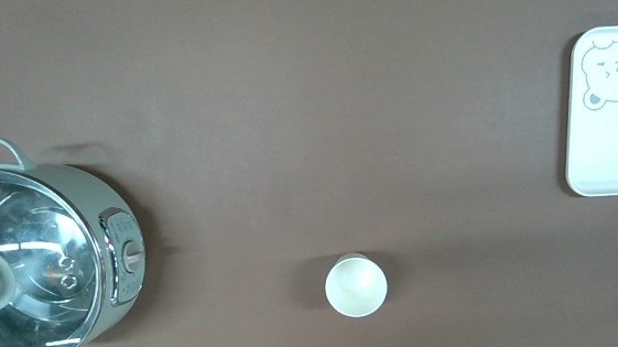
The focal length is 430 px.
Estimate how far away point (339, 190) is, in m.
0.600
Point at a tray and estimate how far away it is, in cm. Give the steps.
Location: (617, 140)
Opposite edges: (613, 26), (613, 195)
Apparent span = 195 - 26 = 169 px
True span ≈ 22.2 cm
Distance from the camera = focal length · true span / apparent span = 430 · 22.2 / 169 = 56.5 cm
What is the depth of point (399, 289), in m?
0.620
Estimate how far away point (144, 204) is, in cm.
60.8
